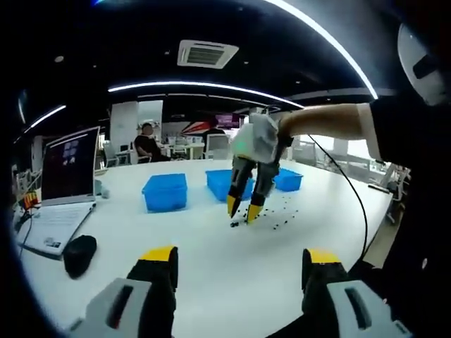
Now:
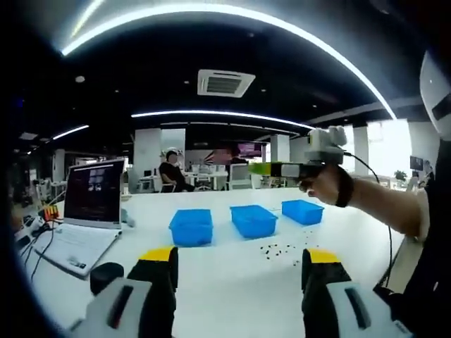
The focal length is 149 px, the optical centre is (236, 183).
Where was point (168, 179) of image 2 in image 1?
[143, 151]
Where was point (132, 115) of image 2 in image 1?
[109, 90]
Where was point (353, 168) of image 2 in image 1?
[331, 147]
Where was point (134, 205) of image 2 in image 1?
[108, 177]
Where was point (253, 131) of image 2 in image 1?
[232, 103]
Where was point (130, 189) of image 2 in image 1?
[106, 164]
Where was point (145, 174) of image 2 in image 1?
[121, 149]
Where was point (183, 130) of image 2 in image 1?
[160, 102]
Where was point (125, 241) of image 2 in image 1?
[99, 213]
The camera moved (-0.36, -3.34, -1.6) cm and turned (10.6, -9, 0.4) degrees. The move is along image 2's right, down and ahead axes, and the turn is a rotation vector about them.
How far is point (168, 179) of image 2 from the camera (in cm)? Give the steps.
Same point in image 1: (143, 151)
Lens distortion: too large to triangulate
Depth by eye ≈ 248.1 cm
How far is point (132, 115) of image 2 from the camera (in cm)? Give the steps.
Same point in image 1: (109, 90)
Lens distortion: too large to triangulate
Depth by eye ≈ 304.2 cm
